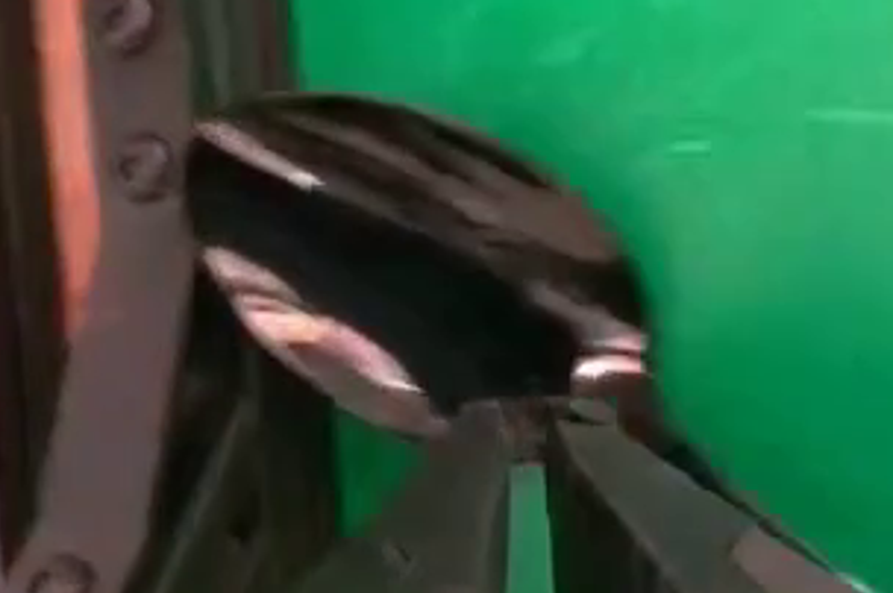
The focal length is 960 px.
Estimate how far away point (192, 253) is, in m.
0.129
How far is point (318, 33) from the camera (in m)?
0.151
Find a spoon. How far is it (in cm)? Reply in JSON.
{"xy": [403, 283], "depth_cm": 12.4}
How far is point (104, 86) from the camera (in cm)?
13.6
